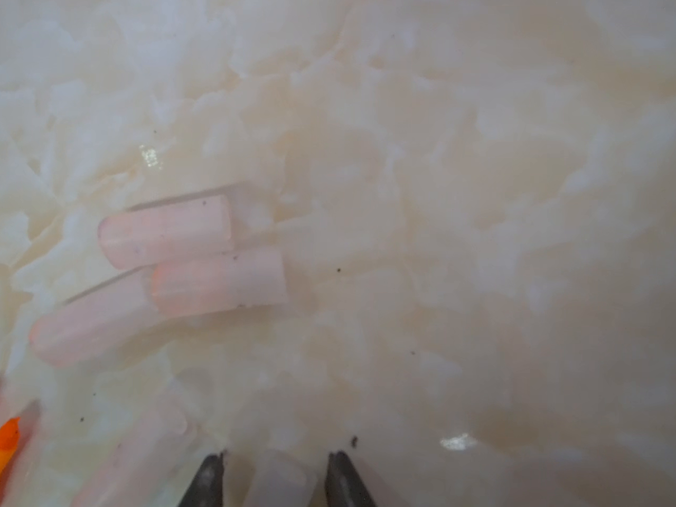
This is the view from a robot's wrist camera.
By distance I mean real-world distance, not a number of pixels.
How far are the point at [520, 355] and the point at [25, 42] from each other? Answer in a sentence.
The Euclidean distance from the point at [520, 355] to the point at [25, 42] measures 18.4 cm.
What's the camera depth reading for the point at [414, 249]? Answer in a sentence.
The point at [414, 249] lies at roughly 10.6 cm from the camera.
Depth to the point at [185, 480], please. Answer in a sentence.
From the viewpoint of this photo, the point at [185, 480] is 9.4 cm away.
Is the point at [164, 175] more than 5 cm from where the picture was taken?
yes
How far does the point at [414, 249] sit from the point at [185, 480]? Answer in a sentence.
The distance separating the point at [185, 480] and the point at [414, 249] is roughly 9.1 cm.
